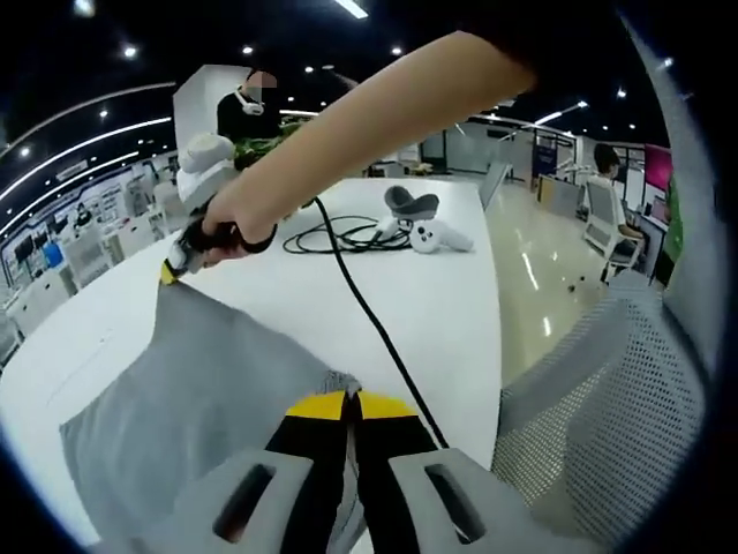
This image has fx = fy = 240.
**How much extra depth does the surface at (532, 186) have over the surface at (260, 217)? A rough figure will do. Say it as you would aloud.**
four hundred sixty-four centimetres

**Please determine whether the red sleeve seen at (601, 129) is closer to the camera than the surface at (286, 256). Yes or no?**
red sleeve not found

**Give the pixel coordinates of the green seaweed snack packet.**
no green seaweed snack packet in view

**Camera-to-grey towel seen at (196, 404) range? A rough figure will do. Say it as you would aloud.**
nineteen centimetres

